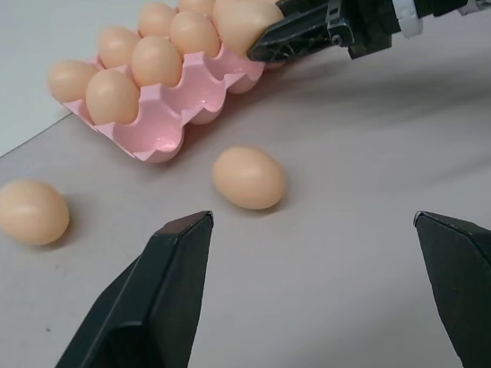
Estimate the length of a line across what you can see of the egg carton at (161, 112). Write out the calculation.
Actual span ≈ 12.8 cm
Edges: (107, 135), (261, 73)
Apparent span = √((261 - 107)² + (135 - 73)²) = 166 px
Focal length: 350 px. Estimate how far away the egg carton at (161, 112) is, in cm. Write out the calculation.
Distance = focal length × actual span / apparent span = 350 × 12.8 / 166 = 27.0 cm
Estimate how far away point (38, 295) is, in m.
0.210
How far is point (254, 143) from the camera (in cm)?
27.2
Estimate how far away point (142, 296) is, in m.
0.063
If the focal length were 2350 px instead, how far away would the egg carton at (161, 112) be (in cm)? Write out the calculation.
Distance = focal length × actual span / apparent span = 2350 × 12.8 / 166 = 181.2 cm
